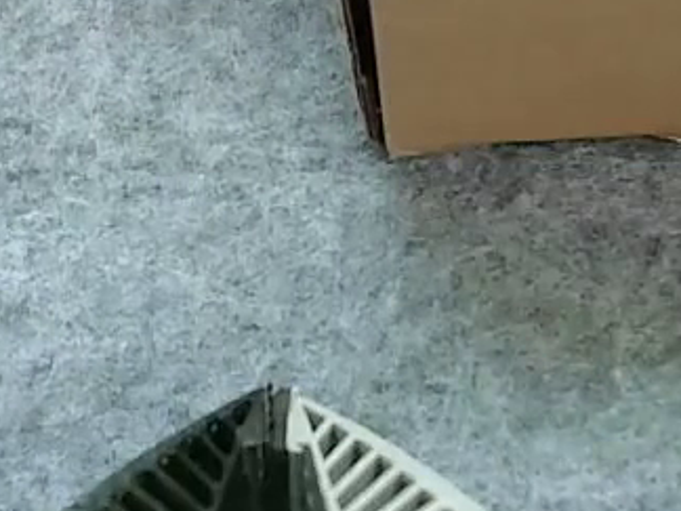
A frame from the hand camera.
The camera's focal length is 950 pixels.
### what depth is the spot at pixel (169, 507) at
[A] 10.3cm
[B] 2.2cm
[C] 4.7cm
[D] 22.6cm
A

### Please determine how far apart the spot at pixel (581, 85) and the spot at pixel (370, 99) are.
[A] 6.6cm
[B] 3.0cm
B

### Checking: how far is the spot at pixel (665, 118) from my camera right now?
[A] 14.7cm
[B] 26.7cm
A

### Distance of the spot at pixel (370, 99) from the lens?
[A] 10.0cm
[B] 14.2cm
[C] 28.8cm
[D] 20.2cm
B

